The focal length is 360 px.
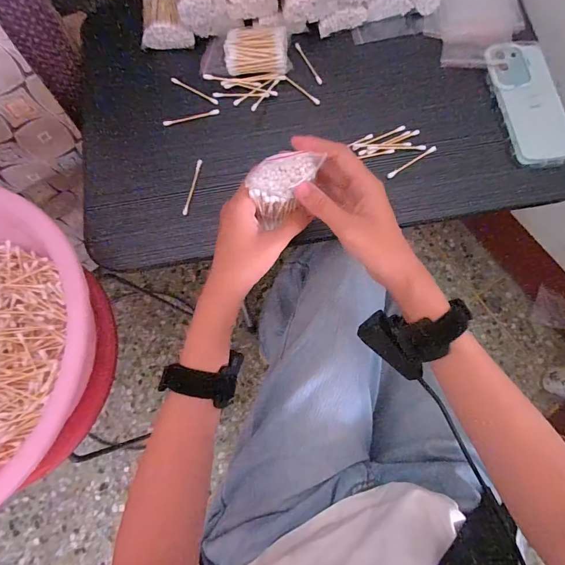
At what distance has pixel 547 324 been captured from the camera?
2.643 ft

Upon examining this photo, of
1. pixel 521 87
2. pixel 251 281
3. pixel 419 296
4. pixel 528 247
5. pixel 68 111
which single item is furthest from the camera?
pixel 528 247

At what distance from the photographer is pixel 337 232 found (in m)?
0.29

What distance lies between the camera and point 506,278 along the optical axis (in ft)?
2.77

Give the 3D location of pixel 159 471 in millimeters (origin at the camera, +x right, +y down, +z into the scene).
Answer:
(-94, 146, 283)

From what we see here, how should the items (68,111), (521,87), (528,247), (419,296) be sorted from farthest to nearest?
(528,247) > (68,111) > (521,87) > (419,296)

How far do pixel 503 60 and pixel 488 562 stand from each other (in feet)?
1.78

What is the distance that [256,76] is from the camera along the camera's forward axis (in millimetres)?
446

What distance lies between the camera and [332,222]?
292 mm

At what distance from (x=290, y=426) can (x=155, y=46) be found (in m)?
0.49

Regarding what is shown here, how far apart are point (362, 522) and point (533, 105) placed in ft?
1.62

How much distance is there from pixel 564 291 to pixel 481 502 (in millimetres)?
559

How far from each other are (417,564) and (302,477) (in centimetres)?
12.6

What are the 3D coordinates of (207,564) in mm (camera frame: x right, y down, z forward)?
(-80, 307, 398)

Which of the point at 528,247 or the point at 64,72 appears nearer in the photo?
the point at 64,72

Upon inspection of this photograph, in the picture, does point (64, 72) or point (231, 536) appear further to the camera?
point (64, 72)

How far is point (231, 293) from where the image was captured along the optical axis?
0.32m

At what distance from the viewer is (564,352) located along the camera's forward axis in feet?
2.60

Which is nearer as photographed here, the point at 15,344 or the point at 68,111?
the point at 15,344

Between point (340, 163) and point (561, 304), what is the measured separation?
732 mm

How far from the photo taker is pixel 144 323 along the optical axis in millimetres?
895

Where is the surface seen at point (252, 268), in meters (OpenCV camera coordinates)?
(-0.026, -0.012, 0.327)

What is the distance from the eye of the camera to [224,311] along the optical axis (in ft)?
1.05
